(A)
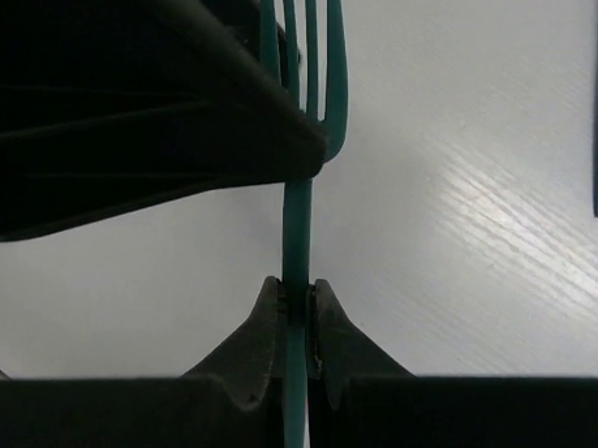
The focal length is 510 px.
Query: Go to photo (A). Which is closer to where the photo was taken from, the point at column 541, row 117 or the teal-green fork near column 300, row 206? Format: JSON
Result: {"result": "teal-green fork near column 300, row 206"}
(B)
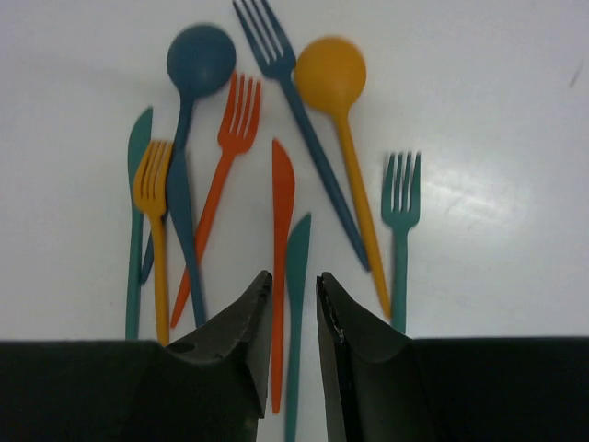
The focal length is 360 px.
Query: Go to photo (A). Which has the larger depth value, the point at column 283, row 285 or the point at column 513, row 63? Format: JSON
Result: {"result": "point at column 513, row 63"}
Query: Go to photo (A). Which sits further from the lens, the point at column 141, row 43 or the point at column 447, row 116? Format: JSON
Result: {"result": "point at column 447, row 116"}
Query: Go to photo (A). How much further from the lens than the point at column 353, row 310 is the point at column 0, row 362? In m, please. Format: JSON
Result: {"result_m": 0.058}
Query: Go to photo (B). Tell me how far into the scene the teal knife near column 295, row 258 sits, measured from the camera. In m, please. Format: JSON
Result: {"result_m": 0.233}
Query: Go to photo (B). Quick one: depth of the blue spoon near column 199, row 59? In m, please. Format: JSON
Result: {"result_m": 0.214}
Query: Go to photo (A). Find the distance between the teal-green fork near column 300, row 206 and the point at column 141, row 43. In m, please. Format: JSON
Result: {"result_m": 0.061}
